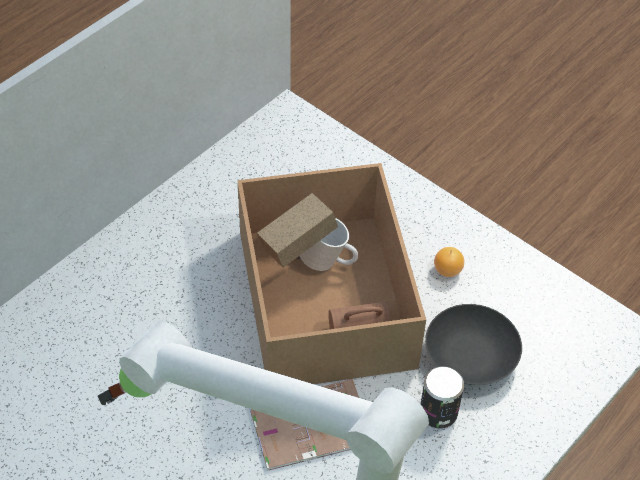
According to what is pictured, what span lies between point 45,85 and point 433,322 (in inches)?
34.43

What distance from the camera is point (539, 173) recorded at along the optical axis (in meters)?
3.749

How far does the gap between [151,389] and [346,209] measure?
0.908 m

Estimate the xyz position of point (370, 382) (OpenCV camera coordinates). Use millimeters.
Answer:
(99, 278, 2293)

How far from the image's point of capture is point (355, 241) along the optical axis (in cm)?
250.9

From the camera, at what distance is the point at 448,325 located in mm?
2361

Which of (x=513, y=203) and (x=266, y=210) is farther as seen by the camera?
(x=513, y=203)

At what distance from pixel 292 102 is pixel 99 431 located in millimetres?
952

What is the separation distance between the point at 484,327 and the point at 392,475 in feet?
2.880

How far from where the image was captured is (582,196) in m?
3.691

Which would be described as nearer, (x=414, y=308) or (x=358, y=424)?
(x=358, y=424)

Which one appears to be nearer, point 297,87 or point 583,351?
point 583,351

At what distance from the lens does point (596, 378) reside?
7.576 ft

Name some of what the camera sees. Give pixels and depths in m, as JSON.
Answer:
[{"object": "can", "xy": [442, 396], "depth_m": 2.148}, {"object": "bowl", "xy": [474, 343], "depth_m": 2.350}]

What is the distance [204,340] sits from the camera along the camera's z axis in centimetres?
234.6

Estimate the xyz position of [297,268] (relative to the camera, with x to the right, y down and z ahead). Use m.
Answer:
(-0.047, 0.060, 2.461)

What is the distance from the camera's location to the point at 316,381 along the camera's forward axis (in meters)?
2.281

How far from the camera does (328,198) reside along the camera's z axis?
2472 millimetres
